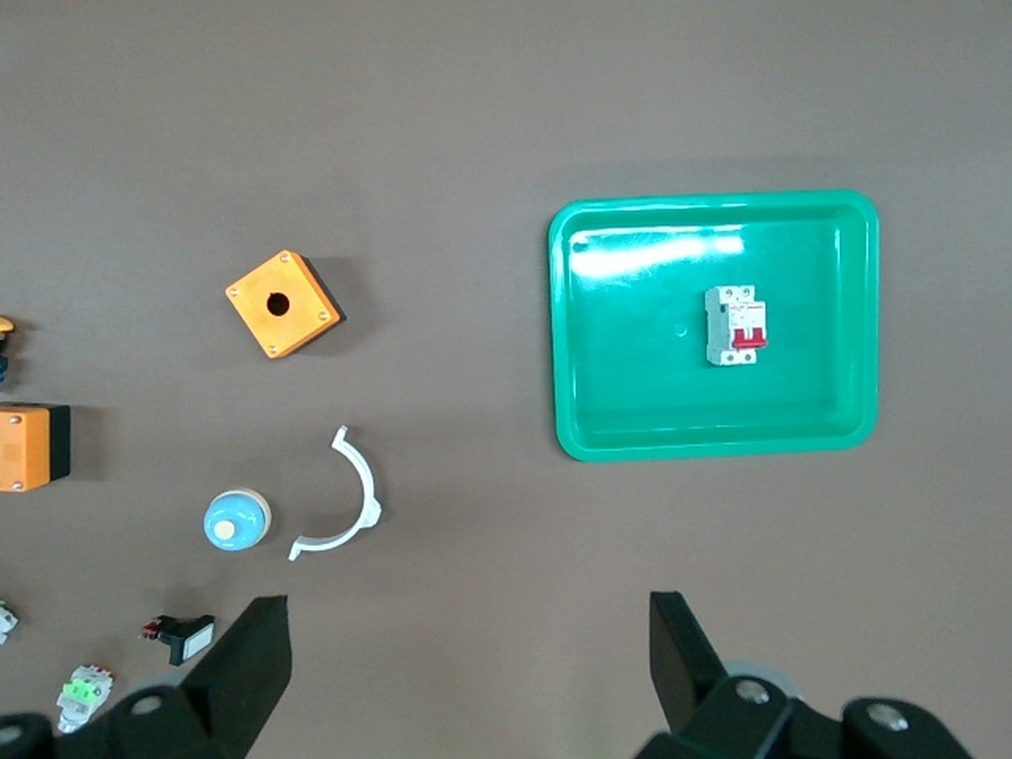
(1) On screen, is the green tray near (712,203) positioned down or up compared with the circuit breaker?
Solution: up
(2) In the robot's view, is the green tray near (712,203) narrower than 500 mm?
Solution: Yes
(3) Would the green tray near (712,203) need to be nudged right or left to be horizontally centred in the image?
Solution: left
